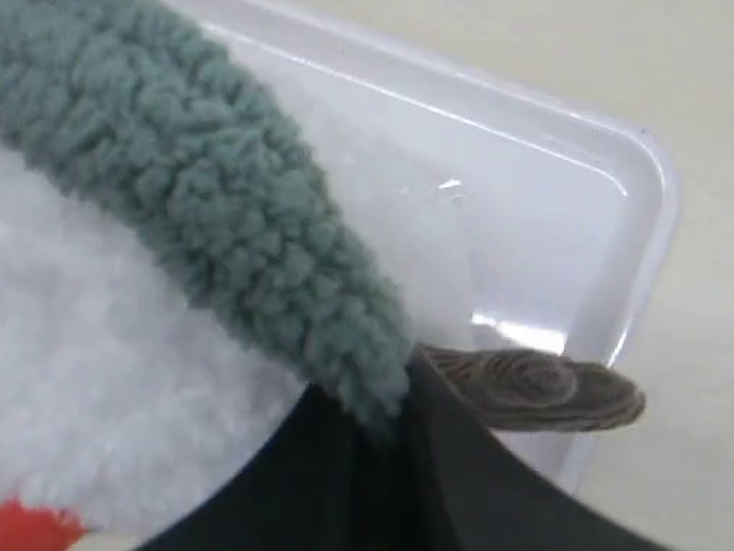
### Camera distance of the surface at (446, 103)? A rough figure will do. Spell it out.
twenty-nine centimetres

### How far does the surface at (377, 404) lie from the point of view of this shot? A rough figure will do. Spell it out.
ten centimetres

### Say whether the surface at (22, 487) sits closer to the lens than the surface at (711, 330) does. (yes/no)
yes

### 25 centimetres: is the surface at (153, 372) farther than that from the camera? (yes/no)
no

